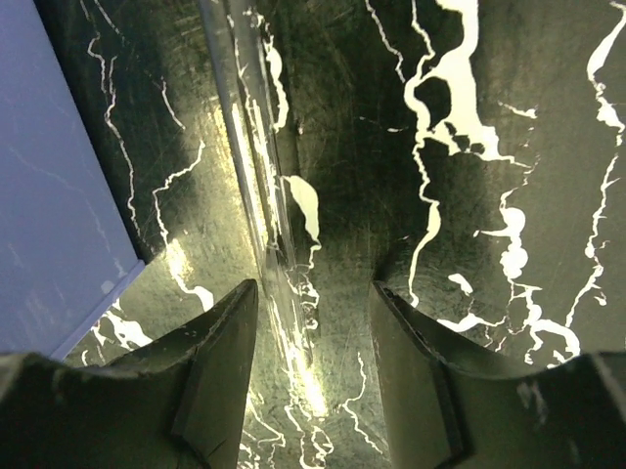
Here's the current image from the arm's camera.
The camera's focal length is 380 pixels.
i need the depth for the spot at pixel (x=295, y=198)
Measure in centimetres. Just the number.
13.7

In terms of depth, which comes first from the camera: the spot at pixel (x=102, y=56) or the spot at pixel (x=611, y=76)?
spot at pixel (x=611, y=76)

Which is at a greater distance from the camera, the spot at pixel (x=403, y=358) or the spot at pixel (x=179, y=189)?
spot at pixel (x=179, y=189)

Is the separation between the spot at pixel (x=423, y=223) and the camera under 20cm?
Yes

